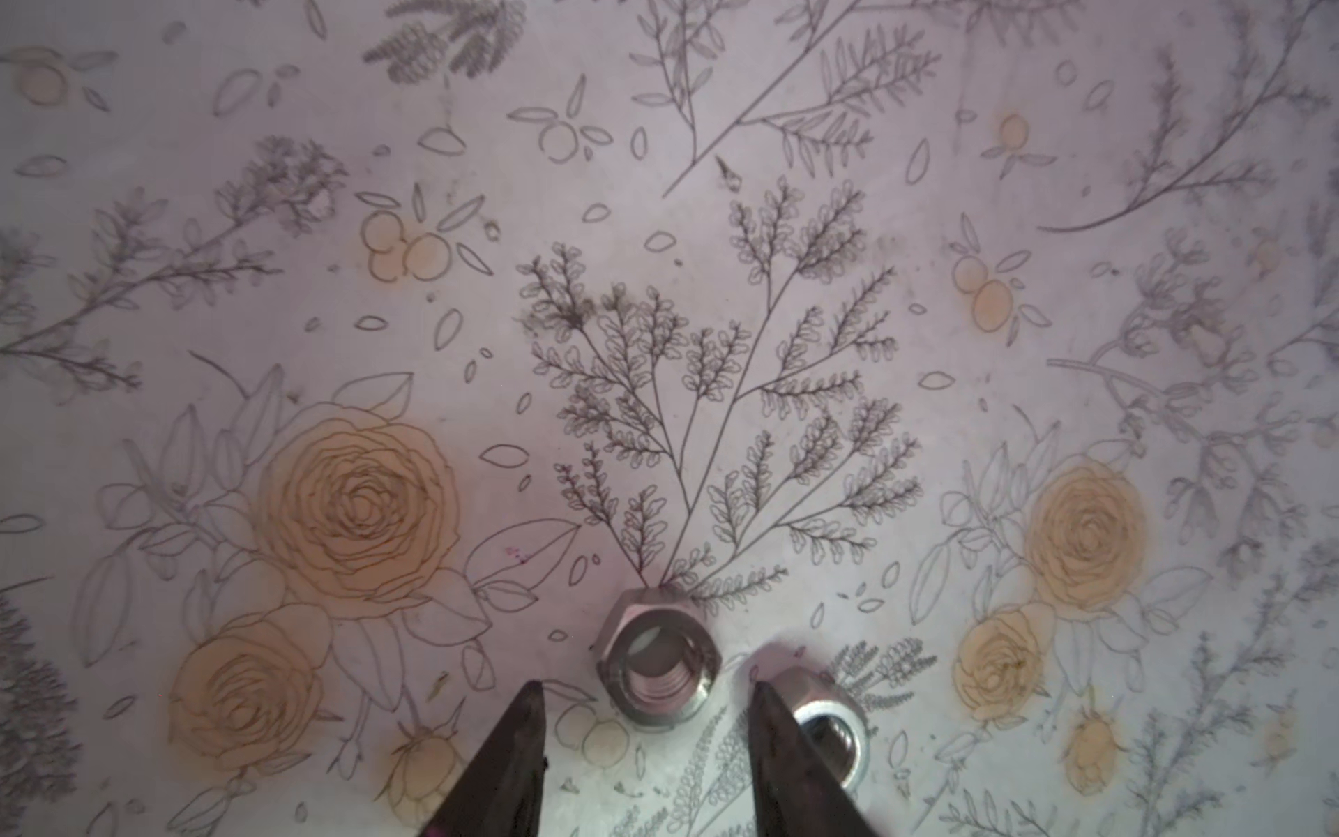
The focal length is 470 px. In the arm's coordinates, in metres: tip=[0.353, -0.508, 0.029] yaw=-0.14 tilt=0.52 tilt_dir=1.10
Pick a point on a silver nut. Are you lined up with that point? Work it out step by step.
Silver nut: pixel (658, 671)
Where the gripper would land: (648, 680)
Offset right in the image ≈ 0.003 m
Offset up in the image ≈ 0.001 m
Image right, in the arm's axes = (cos(yaw), sin(yaw)) = (cos(-0.14), sin(-0.14)) = (0.990, -0.140)
Image up, in the arm's axes = (-sin(yaw), cos(yaw)) = (0.140, 0.990)
Move = offset right × image right + offset up × image up = 0.003 × (0.990, -0.140) + 0.001 × (0.140, 0.990) = (0.003, 0.001) m
New position = tip + move = (0.353, -0.508) + (0.003, 0.001) = (0.356, -0.507) m
Length of the move = √(0.003² + 0.001²) = 0.003 m
Lined up (within 0.02 m)? 0.003 < 0.02, so yes
